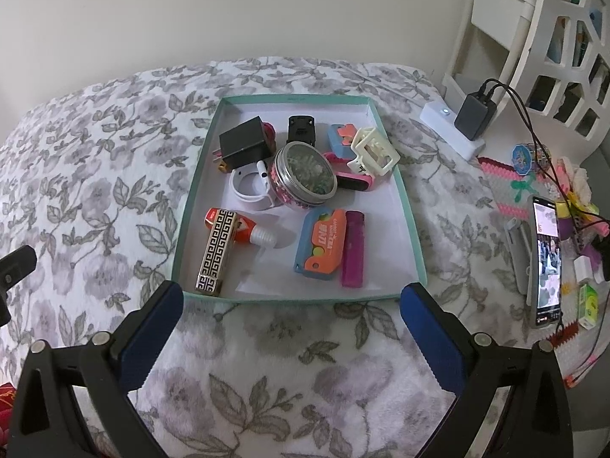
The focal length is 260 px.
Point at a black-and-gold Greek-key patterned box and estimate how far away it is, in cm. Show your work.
Pixel: (217, 253)
Endpoints: (205, 294), (228, 210)
Apparent span = sqrt((228 - 205)^2 + (294 - 210)^2) = 87 px
Physical span ≈ 8.0 cm
Distance from the camera = focal length * physical span / apparent span = 260 * 8.0 / 87 = 23.9 cm
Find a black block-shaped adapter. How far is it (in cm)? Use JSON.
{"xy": [242, 142], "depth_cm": 26.5}
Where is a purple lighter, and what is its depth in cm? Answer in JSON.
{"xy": [354, 249], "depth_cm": 24.4}
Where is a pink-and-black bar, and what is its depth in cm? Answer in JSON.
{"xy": [353, 181], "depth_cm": 28.2}
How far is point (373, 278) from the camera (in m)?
0.236
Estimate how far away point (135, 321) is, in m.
0.072
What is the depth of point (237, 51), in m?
0.507
